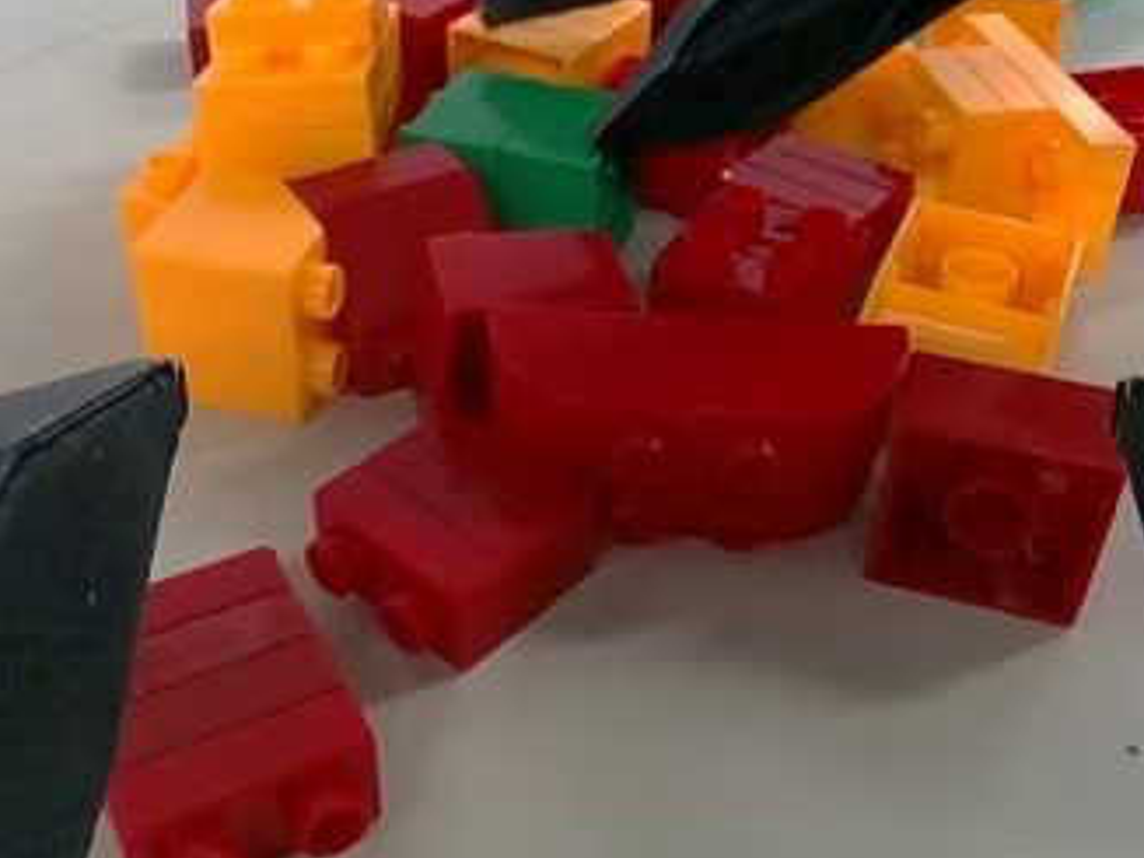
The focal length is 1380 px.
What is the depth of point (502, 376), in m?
0.20
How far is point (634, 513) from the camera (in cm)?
19.6
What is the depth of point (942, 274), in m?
0.23
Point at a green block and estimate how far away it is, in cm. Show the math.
Position in the image: (523, 134)
Opposite edges: (403, 135), (614, 169)
Size in pixels = sqrt((614 - 403)^2 + (169 - 135)^2) = 214 px
Real size: about 3.9 cm
Distance from the camera = focal length * real size / size in pixels = 1380 * 3.9 / 214 = 25.1 cm
